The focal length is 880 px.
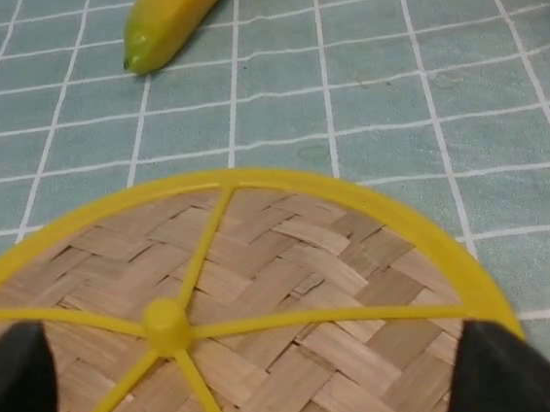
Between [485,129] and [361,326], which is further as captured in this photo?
[485,129]

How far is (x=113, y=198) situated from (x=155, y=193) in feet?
0.06

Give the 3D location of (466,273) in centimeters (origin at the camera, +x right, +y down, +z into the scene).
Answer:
(6.2, 2.2, 28.8)

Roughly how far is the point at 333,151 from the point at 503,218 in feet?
0.25

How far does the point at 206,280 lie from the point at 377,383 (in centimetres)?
7.2

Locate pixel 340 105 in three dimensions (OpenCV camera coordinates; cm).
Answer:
(2.8, -4.4, 37.8)

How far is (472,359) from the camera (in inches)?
4.26

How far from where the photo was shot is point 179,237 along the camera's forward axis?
12.60 inches

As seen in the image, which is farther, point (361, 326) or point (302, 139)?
point (302, 139)

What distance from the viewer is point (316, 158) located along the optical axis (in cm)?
35.3

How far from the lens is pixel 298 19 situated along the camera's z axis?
1.445 ft

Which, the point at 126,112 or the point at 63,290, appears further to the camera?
the point at 126,112

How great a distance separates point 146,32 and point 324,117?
0.10 metres

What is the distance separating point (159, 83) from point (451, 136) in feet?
0.47

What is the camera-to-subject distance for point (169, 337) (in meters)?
0.28

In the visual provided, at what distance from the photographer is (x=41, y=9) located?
49.5 cm

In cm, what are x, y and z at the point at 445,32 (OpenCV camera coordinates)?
(7.9, -8.1, 40.9)

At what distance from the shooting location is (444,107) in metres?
0.36

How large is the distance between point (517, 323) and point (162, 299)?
0.11 metres

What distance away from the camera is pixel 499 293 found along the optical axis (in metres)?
0.28

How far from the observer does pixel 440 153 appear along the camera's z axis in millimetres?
344

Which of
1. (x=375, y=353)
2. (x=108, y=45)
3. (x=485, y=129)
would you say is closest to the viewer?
(x=375, y=353)

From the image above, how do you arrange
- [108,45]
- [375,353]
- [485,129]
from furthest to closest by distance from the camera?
[108,45] > [485,129] > [375,353]
